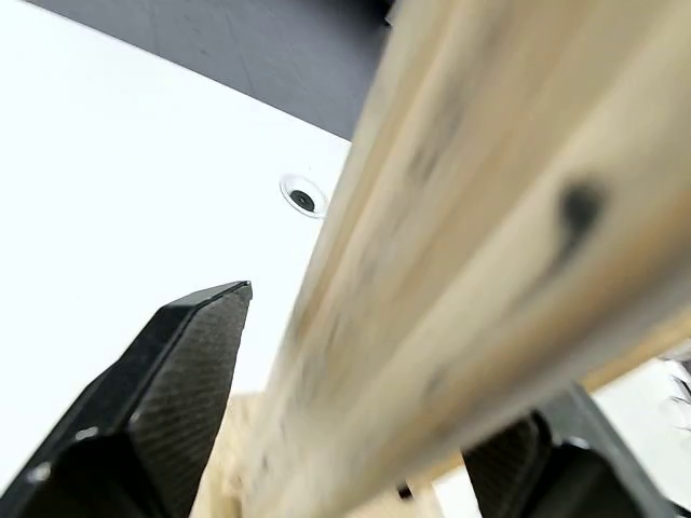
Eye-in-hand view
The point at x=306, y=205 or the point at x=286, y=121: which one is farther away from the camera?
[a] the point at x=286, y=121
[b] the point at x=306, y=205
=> a
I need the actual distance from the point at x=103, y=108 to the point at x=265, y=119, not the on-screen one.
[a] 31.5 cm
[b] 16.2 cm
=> b
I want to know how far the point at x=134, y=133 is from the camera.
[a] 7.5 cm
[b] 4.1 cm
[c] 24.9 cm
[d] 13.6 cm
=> c
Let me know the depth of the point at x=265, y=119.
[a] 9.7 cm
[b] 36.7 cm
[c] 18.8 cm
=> b
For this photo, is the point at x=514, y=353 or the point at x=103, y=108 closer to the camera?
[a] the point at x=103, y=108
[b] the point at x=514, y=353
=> b
